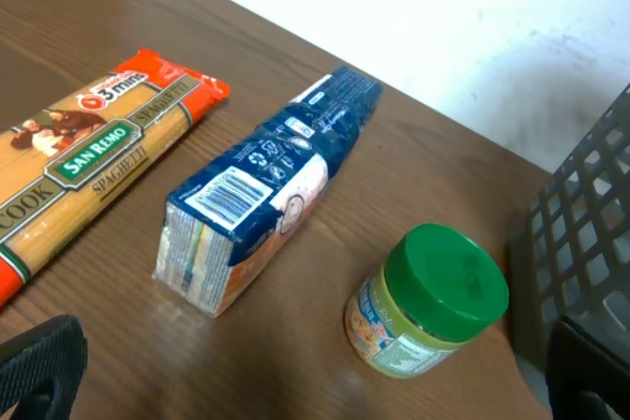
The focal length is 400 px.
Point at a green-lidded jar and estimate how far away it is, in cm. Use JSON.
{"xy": [433, 296], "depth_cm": 21.0}
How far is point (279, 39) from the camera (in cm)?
57.8
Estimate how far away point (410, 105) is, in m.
0.564
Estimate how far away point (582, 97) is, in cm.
49.2
